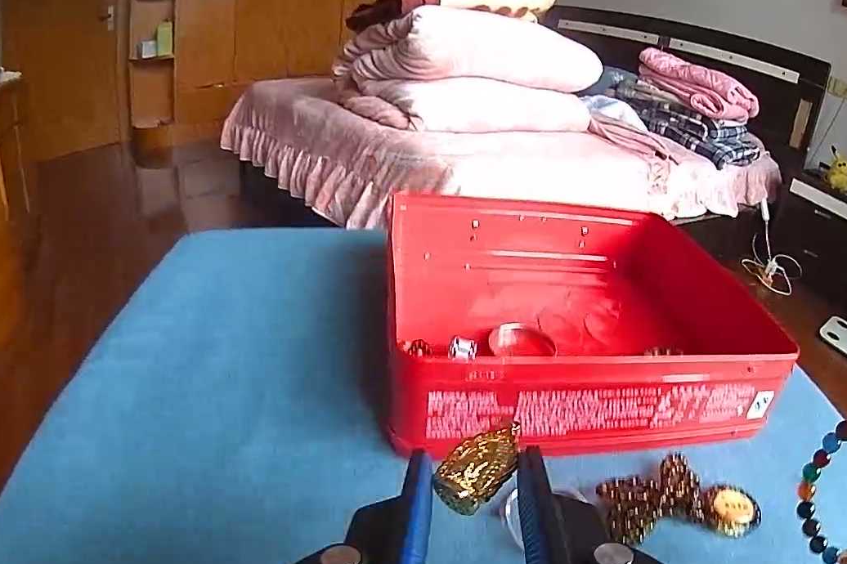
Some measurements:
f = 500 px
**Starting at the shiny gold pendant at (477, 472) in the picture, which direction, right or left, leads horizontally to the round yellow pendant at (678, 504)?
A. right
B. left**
A. right

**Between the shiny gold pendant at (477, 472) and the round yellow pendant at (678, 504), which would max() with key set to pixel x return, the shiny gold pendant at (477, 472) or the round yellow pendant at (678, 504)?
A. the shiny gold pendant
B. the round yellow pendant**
B. the round yellow pendant

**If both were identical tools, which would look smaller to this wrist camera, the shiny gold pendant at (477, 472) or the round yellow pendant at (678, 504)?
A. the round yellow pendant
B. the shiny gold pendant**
A. the round yellow pendant

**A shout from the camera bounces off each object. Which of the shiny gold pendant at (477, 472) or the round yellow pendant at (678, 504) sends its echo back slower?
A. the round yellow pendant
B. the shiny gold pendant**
A. the round yellow pendant

